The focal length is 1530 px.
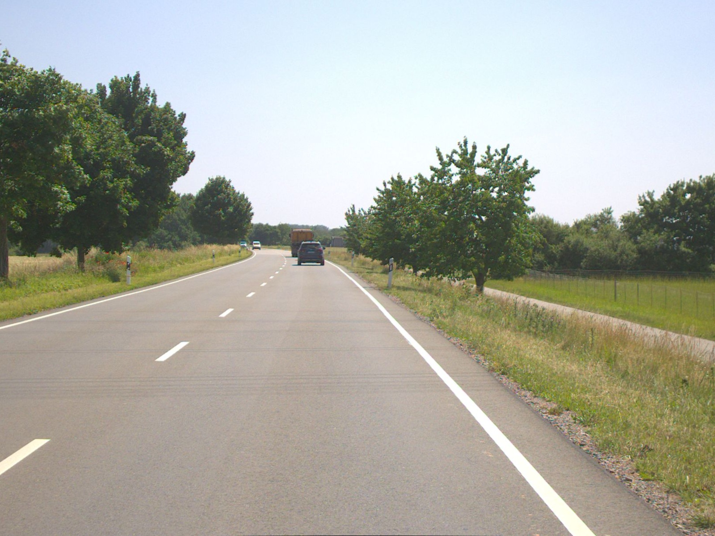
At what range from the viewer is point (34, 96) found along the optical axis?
140 feet

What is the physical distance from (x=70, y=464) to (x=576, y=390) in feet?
23.1

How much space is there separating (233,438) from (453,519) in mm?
3827

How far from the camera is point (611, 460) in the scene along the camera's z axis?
11057 millimetres

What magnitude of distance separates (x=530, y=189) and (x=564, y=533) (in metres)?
43.2

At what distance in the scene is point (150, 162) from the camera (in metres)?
59.6

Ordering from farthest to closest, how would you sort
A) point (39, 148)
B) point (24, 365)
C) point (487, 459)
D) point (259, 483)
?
point (39, 148) > point (24, 365) > point (487, 459) > point (259, 483)

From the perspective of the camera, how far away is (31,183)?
1811 inches

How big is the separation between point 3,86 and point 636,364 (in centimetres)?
2766

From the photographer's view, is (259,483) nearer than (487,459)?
Yes

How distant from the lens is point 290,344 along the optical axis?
2283 cm

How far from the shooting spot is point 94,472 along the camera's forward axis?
33.3 ft

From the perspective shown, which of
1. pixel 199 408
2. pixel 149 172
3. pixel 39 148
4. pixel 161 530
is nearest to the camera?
pixel 161 530

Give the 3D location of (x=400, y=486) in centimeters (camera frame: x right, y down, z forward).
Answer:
(27, 137, 968)

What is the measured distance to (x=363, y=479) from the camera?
9975 mm

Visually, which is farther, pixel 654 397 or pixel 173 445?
pixel 654 397

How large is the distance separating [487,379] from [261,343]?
256 inches

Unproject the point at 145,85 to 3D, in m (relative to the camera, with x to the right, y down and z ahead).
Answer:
(-10.54, -9.00, 76.15)

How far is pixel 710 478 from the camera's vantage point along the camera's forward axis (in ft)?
33.9

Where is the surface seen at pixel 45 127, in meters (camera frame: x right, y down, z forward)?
(-8.76, -3.91, 42.92)

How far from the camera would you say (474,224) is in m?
52.2

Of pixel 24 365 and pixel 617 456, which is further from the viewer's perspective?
pixel 24 365

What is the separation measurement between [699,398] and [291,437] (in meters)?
5.82
